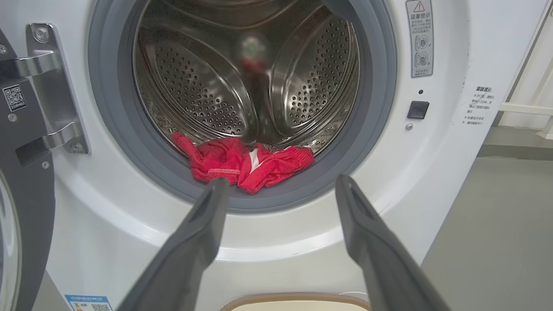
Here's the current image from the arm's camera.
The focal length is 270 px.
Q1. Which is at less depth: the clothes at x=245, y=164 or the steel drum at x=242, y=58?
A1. The clothes is closer.

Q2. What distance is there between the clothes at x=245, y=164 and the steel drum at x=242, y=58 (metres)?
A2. 0.328m or so.

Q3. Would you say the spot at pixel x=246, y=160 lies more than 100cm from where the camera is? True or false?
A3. false

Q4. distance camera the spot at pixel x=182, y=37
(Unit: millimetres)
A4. Roughly 610mm from the viewpoint.

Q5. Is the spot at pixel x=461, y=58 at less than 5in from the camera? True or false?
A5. false

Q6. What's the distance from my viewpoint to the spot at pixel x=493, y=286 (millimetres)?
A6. The camera is 658mm from the spot at pixel x=493, y=286.

